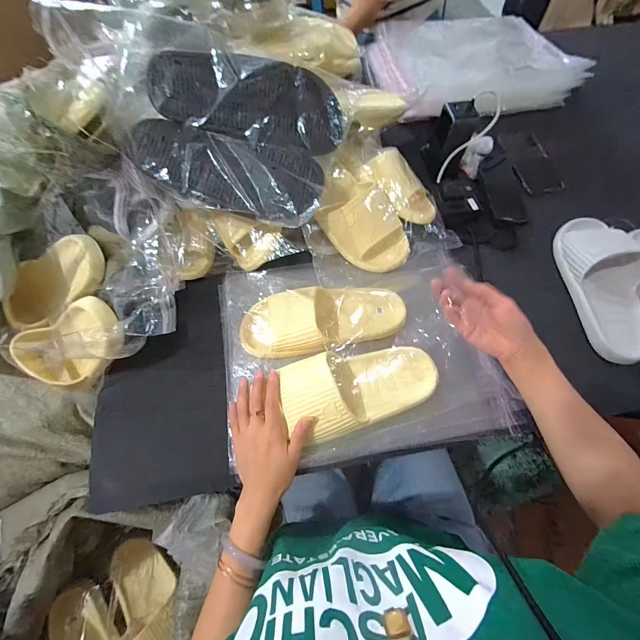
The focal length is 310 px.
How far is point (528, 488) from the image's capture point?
34.03 inches

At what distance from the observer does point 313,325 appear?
1.389 ft

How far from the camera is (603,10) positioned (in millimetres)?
1121

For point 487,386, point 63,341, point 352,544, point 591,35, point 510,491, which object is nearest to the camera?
point 352,544

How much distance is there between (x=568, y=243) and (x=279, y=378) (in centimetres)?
54.1

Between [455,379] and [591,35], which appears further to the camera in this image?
[591,35]

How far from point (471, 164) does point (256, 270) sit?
1.563 ft

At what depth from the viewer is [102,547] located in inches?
22.62

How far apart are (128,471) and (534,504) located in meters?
0.996

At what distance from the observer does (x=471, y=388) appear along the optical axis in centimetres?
45.4

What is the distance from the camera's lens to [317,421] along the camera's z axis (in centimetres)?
39.4

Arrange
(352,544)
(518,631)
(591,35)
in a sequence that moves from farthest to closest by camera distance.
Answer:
(591,35) > (352,544) > (518,631)

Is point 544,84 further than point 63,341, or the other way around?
point 544,84

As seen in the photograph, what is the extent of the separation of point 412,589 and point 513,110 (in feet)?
2.974

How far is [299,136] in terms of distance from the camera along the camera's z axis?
46.3cm

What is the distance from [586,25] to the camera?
115.6 cm

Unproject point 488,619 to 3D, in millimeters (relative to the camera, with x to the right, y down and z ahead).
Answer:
(112, 200, 208)

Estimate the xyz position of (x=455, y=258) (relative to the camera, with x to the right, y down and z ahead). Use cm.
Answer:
(23.9, -10.8, 54.9)

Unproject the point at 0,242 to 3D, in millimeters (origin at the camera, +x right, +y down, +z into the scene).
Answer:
(-427, -104, 422)

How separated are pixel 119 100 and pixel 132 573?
30.73 inches

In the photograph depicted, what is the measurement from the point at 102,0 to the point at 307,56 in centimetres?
130.1

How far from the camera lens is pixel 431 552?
0.273 meters

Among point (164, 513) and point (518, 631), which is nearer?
point (518, 631)
